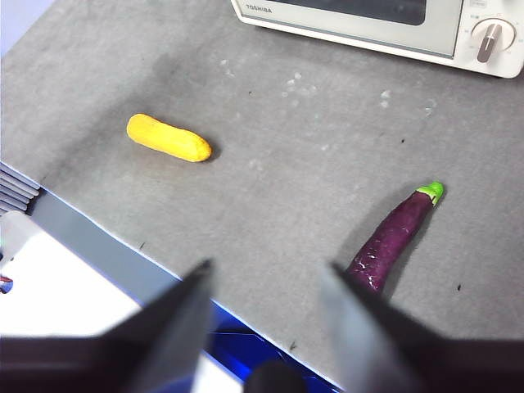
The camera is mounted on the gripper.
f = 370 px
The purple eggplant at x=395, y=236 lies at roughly 34.0 centimetres from the camera.
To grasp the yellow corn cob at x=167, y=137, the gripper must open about 3.7 centimetres.
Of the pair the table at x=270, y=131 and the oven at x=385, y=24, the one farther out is the table.
